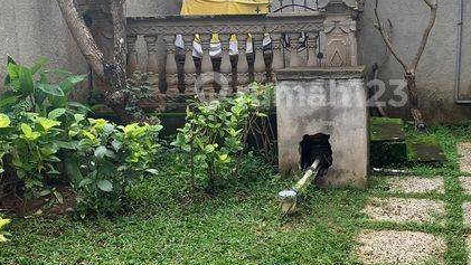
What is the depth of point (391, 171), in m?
5.051
